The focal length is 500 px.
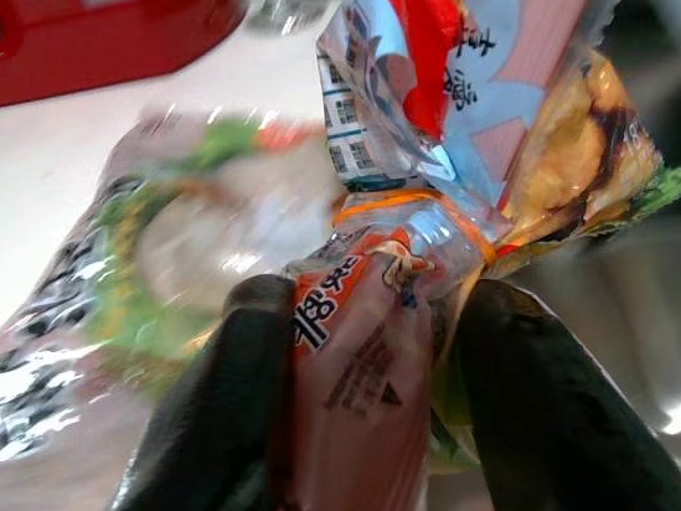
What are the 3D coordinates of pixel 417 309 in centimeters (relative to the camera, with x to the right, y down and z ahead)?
(1.2, 0.9, 8.0)

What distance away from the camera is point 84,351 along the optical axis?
124 millimetres

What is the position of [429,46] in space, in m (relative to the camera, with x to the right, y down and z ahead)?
(0.016, -0.037, 0.088)

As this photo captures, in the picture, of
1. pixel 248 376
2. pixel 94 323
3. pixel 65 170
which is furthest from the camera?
pixel 65 170

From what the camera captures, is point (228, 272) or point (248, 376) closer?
point (248, 376)

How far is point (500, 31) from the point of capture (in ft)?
0.246

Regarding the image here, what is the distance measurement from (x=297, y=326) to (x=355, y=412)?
0.016 metres

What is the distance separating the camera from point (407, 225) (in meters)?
0.091

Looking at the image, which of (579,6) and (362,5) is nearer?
(579,6)

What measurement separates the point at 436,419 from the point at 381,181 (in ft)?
0.183

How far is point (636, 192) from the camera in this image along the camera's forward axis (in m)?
0.097

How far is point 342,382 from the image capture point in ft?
0.229

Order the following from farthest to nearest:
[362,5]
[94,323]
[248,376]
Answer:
[94,323]
[362,5]
[248,376]

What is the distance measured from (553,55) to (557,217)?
3.1 cm

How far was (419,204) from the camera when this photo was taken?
97 millimetres

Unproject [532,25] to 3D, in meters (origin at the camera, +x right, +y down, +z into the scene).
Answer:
(0.027, -0.033, 0.071)

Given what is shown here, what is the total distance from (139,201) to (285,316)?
0.318 ft

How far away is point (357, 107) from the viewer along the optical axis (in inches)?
4.79

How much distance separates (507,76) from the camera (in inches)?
3.02

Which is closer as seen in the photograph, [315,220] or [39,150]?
[315,220]

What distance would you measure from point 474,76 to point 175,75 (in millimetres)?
317

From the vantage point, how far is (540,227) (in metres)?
0.092

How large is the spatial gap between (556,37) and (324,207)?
84 millimetres
